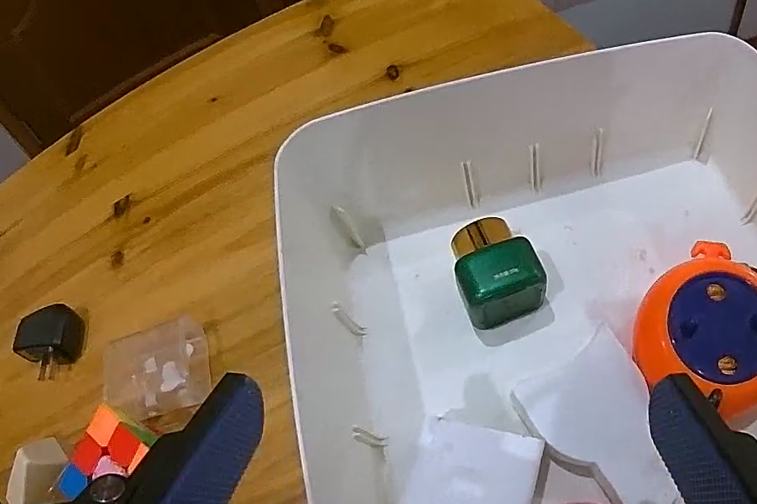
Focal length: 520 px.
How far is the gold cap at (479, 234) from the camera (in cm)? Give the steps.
Actual span: about 2.9 cm
Opposite edges: (451, 245), (507, 224)
Span in the image = sqrt((507 - 451)^2 + (245 - 224)^2) = 60 px
Depth = focal length * actual span / span in the image = 520 * 2.9 / 60 = 25.1 cm
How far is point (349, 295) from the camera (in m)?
0.271
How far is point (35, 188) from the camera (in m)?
0.384
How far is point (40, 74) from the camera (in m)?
1.054
